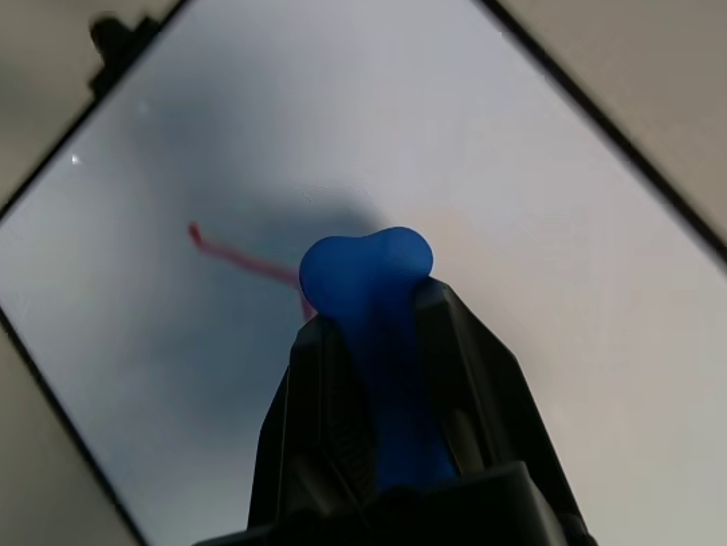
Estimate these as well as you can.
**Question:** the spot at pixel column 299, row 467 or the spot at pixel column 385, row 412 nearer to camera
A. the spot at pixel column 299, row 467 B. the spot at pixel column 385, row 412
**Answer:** A

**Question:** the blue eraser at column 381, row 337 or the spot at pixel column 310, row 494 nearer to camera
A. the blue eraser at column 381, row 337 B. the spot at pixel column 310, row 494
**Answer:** B

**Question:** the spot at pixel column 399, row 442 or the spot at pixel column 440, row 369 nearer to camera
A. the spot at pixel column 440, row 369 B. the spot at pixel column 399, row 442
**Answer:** A

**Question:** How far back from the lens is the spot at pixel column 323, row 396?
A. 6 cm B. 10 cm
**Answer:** B

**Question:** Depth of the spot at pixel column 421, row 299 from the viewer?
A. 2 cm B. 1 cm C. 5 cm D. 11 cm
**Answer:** D

